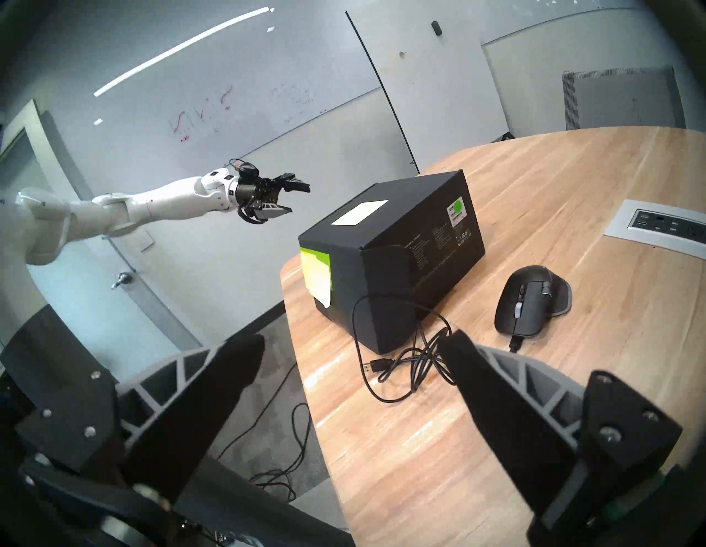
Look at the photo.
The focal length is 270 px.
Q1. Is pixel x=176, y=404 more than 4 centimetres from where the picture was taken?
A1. yes

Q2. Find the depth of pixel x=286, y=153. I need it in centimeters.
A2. approx. 203 centimetres

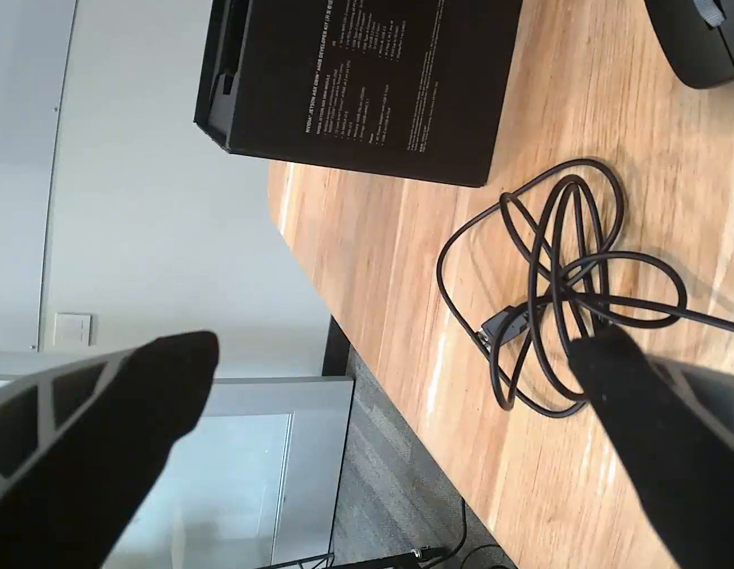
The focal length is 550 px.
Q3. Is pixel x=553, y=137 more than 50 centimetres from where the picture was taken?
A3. no

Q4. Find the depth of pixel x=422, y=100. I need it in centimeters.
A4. approx. 29 centimetres

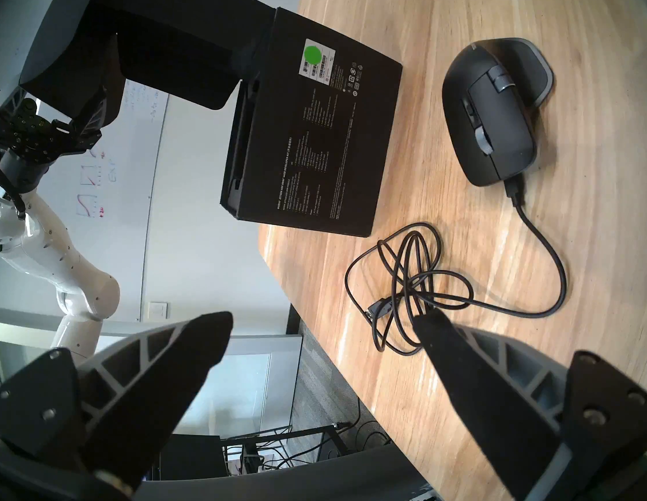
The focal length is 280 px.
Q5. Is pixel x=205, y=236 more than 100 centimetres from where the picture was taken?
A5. yes

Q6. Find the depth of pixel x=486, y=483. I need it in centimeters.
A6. approx. 17 centimetres

